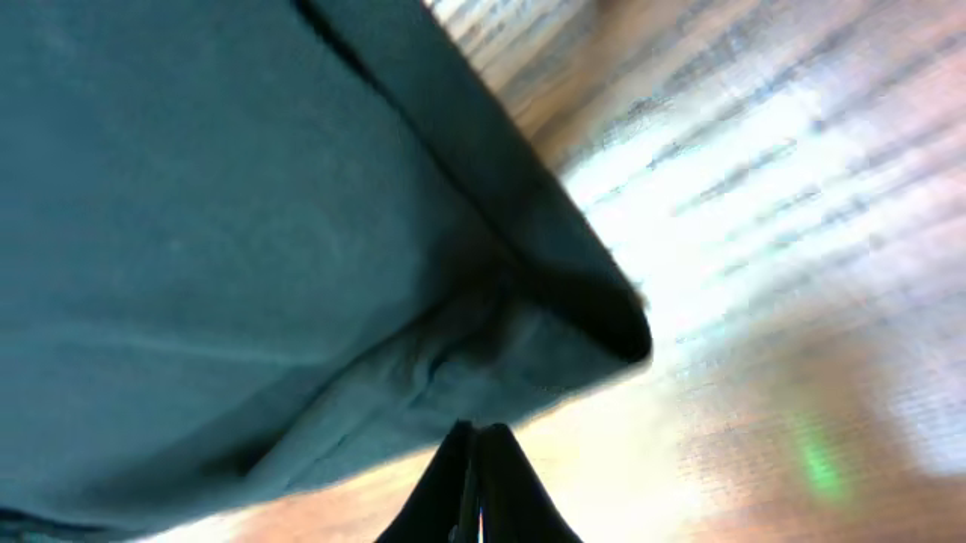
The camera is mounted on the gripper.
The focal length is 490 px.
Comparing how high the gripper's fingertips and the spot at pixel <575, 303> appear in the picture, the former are lower.
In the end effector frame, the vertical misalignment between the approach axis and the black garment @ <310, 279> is 2 cm up.
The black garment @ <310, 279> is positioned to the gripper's left.
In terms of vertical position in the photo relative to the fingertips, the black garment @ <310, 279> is further up.
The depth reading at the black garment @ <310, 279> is 12 cm.
